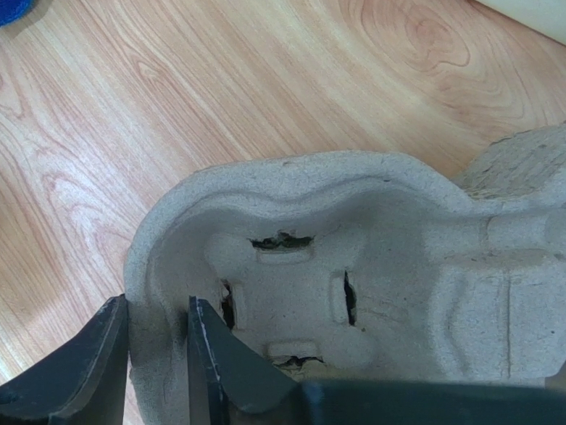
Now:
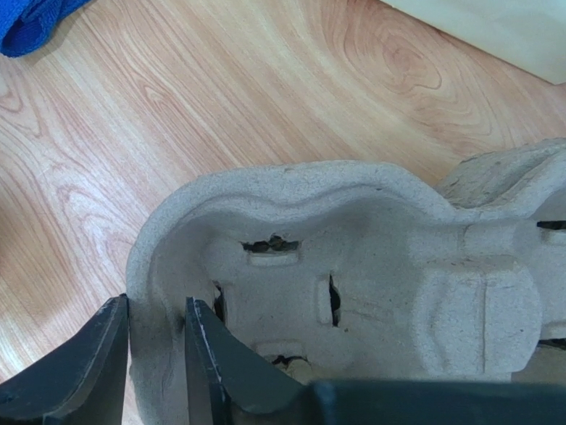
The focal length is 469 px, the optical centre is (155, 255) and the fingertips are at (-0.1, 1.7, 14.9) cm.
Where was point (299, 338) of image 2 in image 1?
[314, 338]
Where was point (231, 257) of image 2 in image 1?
[240, 254]
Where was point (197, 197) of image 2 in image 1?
[192, 195]
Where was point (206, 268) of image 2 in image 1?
[214, 266]
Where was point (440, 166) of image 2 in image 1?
[465, 153]
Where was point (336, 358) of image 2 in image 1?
[354, 359]
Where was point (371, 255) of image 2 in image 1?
[386, 250]
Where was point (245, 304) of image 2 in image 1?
[255, 303]
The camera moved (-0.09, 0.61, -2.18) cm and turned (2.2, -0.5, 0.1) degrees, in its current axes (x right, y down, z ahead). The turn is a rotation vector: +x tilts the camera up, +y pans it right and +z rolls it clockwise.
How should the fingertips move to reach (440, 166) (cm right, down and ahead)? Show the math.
In image 1: (465, 153)
Lens distortion: small
Without the rotation = (465, 153) rotated by (-2.2, 0.5, -0.1) degrees = (468, 171)
Shift in x = 468 − 440 = 28 px
Pixels from centre = 468 − 155 = 313 px
Depth = (focal length × move right − pixels from centre × move ahead) ÷ shift = (469 × (-0.09) − 313 × (-2.18)) ÷ 28 = (-42.21 − (-682.34)) ÷ 28 = 640.13 ÷ 28 = 22.9 cm
Right of the camera ≈ 14.1 cm
Down from the camera ≈ -4.4 cm
Offset = (right, down, depth) − fingertips = (14.1, -4.4, 22.9) − (-0.1, 1.7, 14.9) = (14.2, -6.1, 8.0) cm
Between the fingers? no
